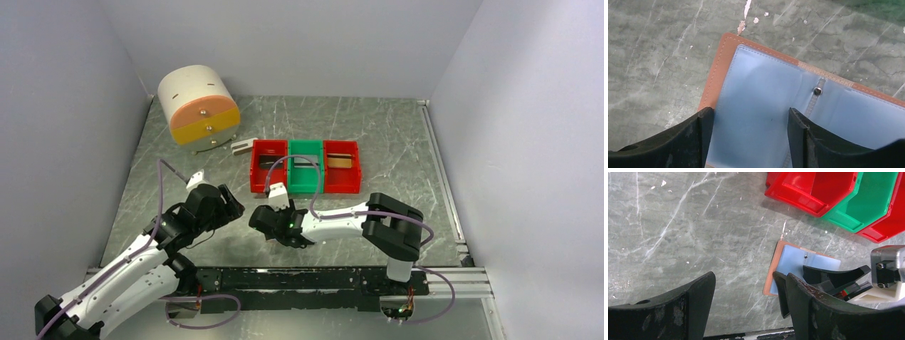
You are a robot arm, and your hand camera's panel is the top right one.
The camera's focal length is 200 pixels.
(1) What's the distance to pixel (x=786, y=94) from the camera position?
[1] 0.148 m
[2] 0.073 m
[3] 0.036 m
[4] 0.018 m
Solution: 1
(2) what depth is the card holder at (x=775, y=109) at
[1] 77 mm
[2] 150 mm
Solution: 2
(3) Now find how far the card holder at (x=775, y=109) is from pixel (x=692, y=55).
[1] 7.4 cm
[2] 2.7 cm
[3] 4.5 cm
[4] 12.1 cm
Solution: 1
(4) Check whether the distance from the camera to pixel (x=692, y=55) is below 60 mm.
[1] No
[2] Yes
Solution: 1
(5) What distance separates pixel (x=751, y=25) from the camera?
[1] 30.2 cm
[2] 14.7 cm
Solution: 2
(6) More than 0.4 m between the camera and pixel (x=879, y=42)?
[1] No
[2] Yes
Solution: 1
